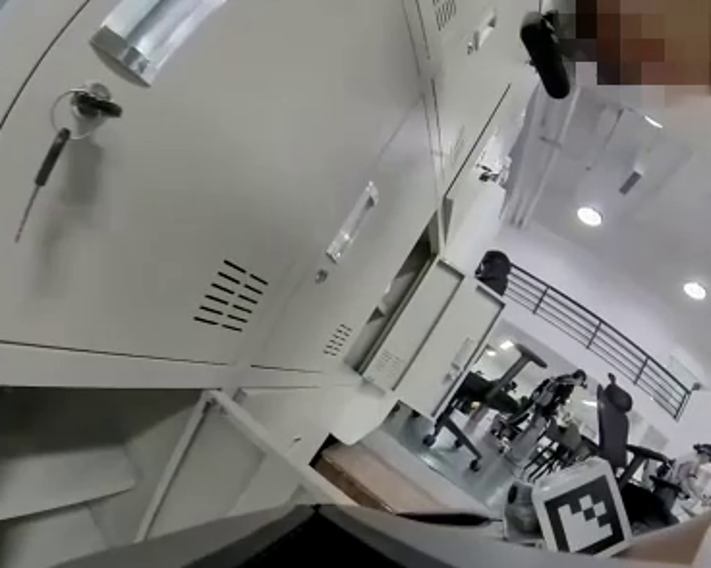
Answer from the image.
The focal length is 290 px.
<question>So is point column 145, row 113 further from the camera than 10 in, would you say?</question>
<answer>No</answer>
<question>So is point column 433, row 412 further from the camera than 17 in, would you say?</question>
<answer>Yes</answer>
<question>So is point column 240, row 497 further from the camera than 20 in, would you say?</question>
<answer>No</answer>
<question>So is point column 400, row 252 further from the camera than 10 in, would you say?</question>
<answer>Yes</answer>
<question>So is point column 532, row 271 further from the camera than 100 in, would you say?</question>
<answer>Yes</answer>
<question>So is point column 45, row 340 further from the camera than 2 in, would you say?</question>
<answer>Yes</answer>
